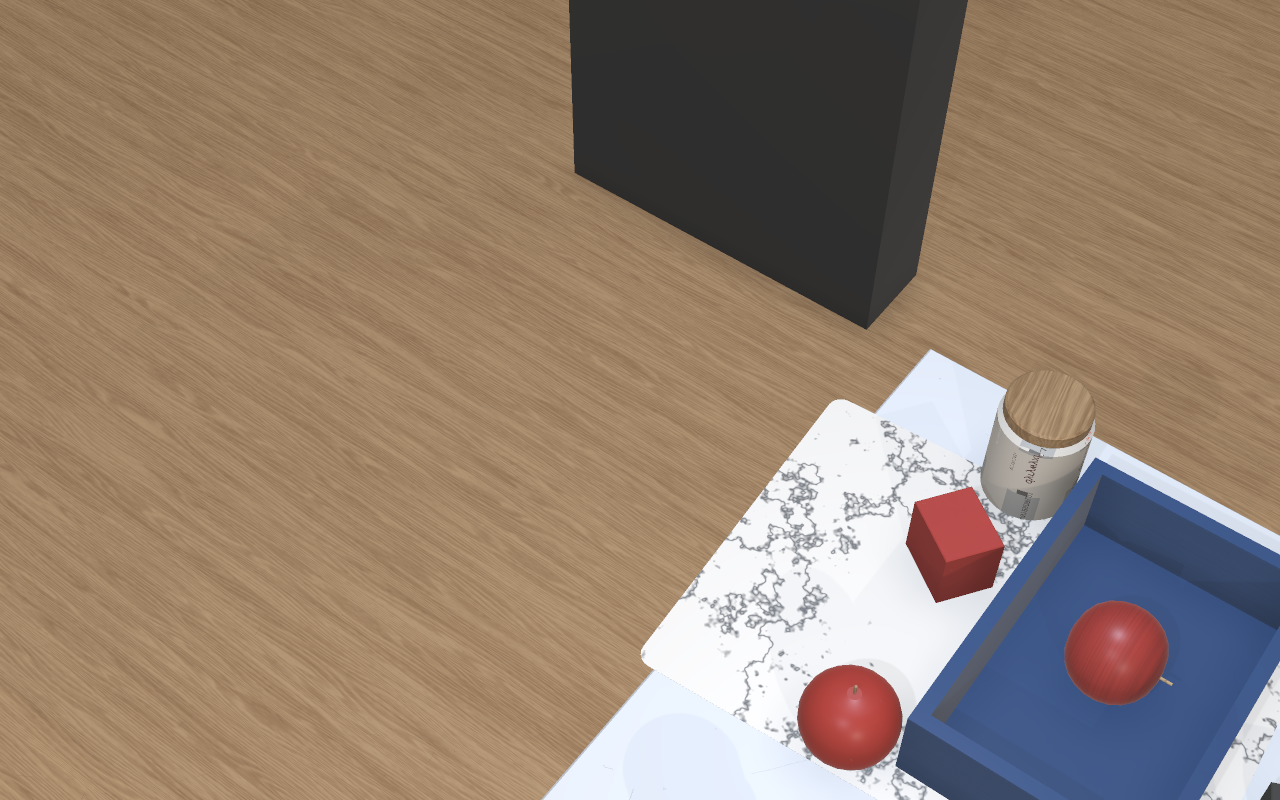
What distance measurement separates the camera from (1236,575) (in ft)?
4.535

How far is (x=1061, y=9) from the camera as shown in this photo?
10.720 feet

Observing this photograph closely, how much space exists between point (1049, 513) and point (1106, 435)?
1.221 meters

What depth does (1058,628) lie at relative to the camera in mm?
1395

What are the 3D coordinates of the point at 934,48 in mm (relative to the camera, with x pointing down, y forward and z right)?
(-486, 2376, 407)

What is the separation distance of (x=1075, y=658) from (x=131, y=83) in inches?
91.68

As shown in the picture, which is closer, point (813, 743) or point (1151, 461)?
point (813, 743)

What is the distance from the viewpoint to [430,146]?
3018 mm

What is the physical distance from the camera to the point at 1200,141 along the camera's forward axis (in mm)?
3036

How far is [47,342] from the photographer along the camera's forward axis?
2726mm

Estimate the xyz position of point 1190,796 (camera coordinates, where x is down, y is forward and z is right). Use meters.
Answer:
(0.282, 1.224, 0.392)

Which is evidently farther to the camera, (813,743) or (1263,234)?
(1263,234)

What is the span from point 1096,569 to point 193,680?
1367mm

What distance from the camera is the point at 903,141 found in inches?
96.71

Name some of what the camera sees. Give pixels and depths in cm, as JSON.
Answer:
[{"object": "box", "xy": [954, 544], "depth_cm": 137.5}]

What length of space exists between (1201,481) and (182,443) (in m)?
1.531

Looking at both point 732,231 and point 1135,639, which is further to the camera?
point 732,231

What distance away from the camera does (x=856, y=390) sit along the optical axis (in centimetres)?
267.3
